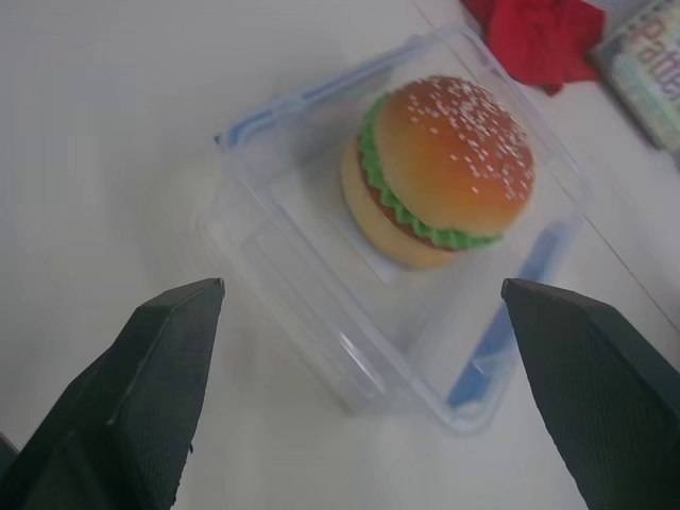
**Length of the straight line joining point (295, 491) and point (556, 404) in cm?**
Around 11.1 cm.

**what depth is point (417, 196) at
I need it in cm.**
Maybe 19.0 cm.

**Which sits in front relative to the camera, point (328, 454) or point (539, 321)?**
Closer: point (539, 321)

